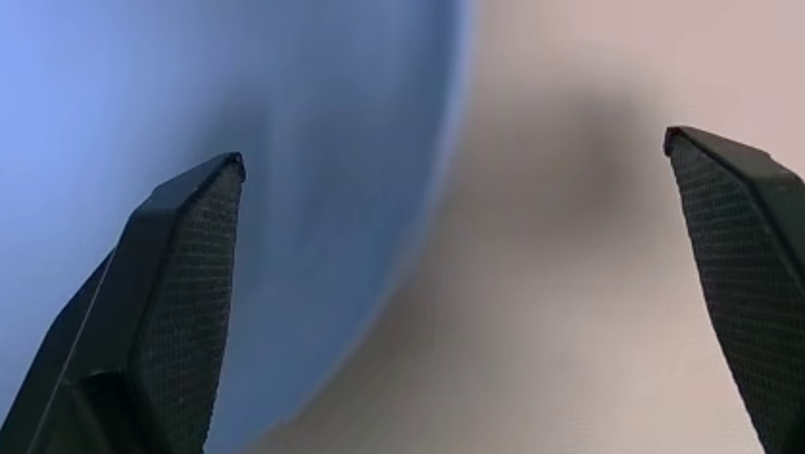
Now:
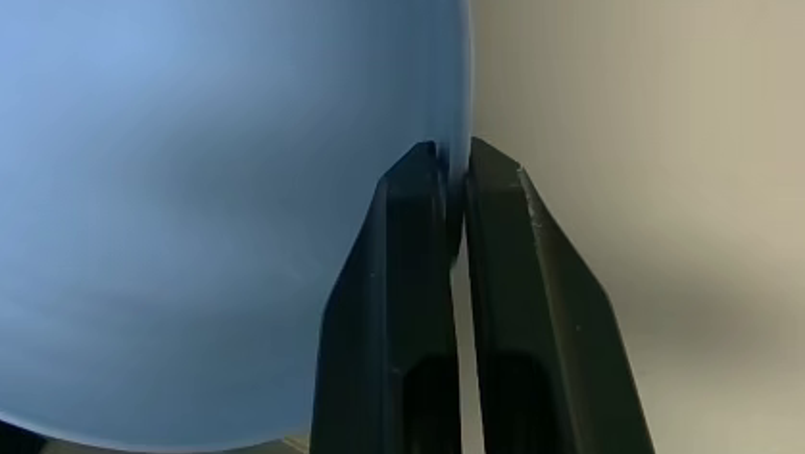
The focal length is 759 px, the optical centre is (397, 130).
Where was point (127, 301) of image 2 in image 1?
out of view
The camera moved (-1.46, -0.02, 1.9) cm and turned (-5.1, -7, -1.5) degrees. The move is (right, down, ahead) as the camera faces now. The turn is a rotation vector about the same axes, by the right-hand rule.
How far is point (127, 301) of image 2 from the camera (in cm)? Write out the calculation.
Same point in image 1: out of view, so can't triangulate
Depth: about 17.2 cm
